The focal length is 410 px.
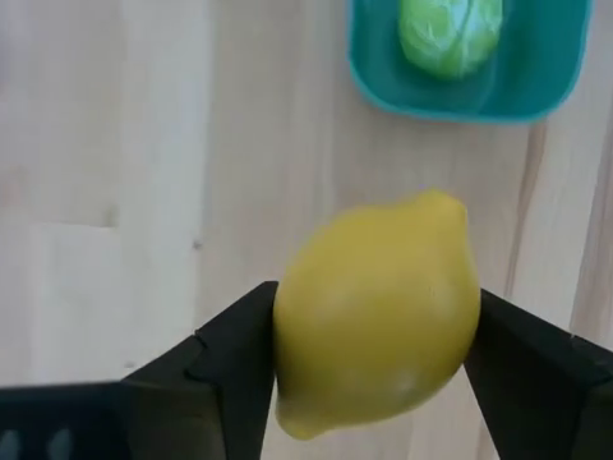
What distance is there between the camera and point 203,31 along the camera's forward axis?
0.231 m

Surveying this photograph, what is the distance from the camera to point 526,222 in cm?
24.1

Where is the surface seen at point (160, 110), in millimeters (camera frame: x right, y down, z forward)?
(-81, -66, 236)

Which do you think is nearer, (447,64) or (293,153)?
(447,64)

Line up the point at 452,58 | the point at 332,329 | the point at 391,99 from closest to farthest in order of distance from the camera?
the point at 332,329 → the point at 452,58 → the point at 391,99

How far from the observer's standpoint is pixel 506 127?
0.234 meters

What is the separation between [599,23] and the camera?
22.6cm

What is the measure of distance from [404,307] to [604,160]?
23.5cm

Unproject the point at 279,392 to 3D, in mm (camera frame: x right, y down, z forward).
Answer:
(-6, 36, 92)

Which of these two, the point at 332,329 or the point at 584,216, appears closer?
the point at 332,329

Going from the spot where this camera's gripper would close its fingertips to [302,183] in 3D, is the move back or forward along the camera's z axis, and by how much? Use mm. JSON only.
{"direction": "forward", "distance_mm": 132}

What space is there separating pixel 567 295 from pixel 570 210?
54 mm

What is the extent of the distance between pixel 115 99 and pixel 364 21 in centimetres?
14.3

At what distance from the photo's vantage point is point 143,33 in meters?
0.231

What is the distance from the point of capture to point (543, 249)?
0.243 metres

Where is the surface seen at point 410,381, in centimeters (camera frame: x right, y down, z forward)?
(2.1, 3.0, 8.0)

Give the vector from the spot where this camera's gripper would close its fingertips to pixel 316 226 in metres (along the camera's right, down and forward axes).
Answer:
(-0.013, -0.022, 0.135)

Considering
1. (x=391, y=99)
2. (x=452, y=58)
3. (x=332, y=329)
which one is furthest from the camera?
(x=391, y=99)

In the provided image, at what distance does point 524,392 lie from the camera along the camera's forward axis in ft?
0.237

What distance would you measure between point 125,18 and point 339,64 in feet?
0.385

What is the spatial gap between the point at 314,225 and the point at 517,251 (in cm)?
12.5

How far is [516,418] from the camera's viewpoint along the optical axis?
0.075 meters

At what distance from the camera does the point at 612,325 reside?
0.816ft

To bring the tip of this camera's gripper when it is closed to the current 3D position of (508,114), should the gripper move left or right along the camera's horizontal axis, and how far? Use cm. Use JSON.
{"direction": "right", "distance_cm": 7.8}

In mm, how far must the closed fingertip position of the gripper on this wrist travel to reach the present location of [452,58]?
142

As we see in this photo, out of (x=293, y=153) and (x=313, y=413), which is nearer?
(x=313, y=413)

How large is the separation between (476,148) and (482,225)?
0.150 ft
